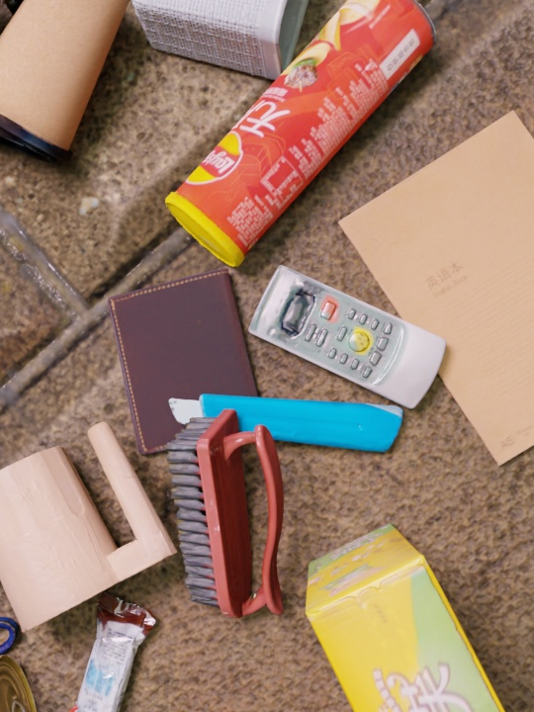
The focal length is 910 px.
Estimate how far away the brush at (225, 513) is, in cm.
61.8
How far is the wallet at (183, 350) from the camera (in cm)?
66.8
